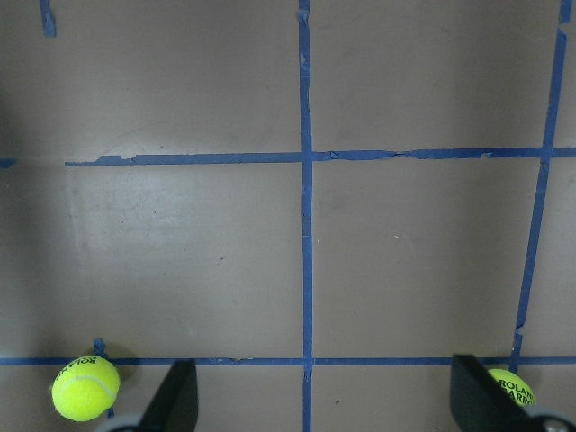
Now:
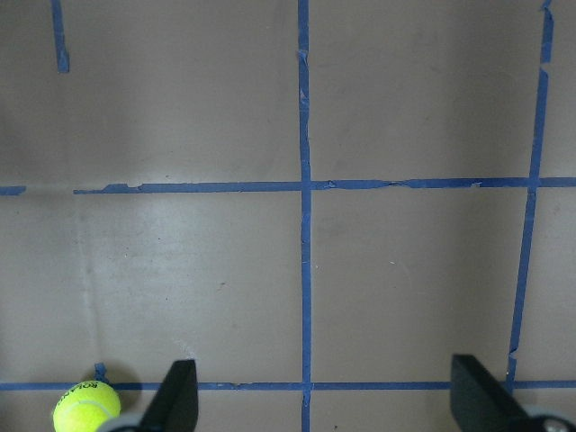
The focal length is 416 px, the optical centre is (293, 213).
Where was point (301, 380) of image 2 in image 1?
[302, 355]
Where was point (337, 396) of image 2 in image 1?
[338, 372]
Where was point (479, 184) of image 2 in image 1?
[489, 155]
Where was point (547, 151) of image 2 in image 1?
[562, 119]
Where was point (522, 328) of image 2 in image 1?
[530, 303]
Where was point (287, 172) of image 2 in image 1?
[287, 142]
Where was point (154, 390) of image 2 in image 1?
[154, 365]
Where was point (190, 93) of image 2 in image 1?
[184, 58]
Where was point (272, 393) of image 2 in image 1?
[273, 369]
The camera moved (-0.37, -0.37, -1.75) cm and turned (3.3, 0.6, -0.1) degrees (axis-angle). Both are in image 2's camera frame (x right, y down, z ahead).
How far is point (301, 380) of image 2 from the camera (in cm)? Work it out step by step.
Match in image 1: (302, 355)
Lens distortion: small
Without the rotation = (302, 355) rotated by (-3.3, -0.6, 0.1) degrees = (298, 382)
Parallax in x = 298 − 301 = -3 px, too small to triangulate
Depth ≈ 49.2 cm
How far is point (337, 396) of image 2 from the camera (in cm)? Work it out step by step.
Match in image 1: (338, 372)
Lens distortion: small
Without the rotation = (338, 372) rotated by (-3.3, -0.6, 0.1) degrees = (334, 400)
Parallax in y = 400 − 396 = 4 px, too small to triangulate
Depth ≈ 49.6 cm
